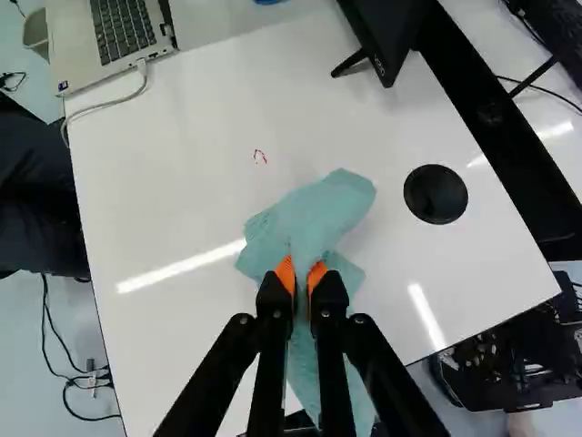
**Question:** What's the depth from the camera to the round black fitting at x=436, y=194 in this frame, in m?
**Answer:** 0.31 m

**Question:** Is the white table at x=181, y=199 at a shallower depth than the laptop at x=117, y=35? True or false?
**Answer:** True

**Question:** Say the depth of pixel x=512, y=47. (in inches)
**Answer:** 14 in

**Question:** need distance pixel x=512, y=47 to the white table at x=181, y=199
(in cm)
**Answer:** 59 cm

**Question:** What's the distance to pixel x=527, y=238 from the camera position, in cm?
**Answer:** 29 cm

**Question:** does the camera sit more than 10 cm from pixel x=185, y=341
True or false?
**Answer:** True

